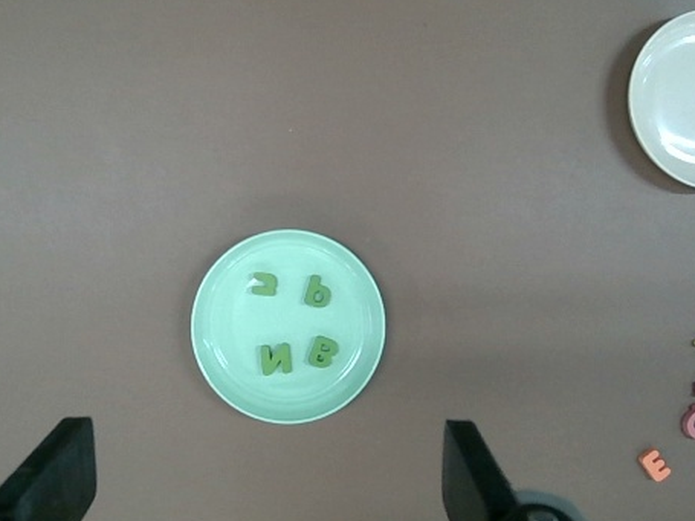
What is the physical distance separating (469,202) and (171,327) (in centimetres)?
34.9

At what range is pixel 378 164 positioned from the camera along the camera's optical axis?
0.643 meters

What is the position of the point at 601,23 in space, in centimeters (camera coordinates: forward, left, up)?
(66.9, -28.4, 26.6)

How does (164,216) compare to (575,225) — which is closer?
(164,216)

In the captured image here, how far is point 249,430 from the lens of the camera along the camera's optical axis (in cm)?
63.5

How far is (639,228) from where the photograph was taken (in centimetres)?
68.0

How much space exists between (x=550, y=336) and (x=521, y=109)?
0.253m

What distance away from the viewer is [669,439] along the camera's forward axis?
2.268 ft

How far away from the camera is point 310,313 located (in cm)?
63.4

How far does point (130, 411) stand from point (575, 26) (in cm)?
64.4

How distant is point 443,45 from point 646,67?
0.226 metres

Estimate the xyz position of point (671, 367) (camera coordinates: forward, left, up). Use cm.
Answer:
(68.9, -35.9, -11.8)

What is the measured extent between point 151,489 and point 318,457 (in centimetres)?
18.0

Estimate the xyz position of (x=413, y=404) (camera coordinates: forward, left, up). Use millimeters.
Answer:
(655, -70, -154)

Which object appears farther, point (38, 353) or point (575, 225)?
point (575, 225)

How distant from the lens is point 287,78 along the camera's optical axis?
0.628m

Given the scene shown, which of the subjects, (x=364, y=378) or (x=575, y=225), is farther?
(x=575, y=225)

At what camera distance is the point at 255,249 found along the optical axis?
61.8cm

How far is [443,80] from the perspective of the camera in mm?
649

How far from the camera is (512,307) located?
665 millimetres

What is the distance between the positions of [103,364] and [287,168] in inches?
11.25
